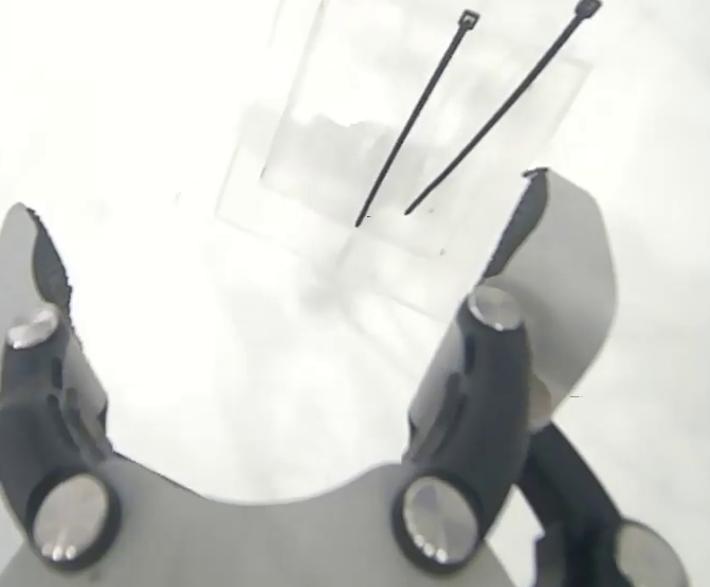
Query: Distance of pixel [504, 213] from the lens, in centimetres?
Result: ~19.7 cm
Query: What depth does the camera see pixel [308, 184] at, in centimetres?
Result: ~20.3 cm
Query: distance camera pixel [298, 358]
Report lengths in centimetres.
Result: ~24.6 cm
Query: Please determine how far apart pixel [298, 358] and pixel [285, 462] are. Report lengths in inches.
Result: ~2.6 in
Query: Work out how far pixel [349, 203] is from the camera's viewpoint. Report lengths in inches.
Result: ~8.1 in
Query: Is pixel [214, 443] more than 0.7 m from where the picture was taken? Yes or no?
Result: no
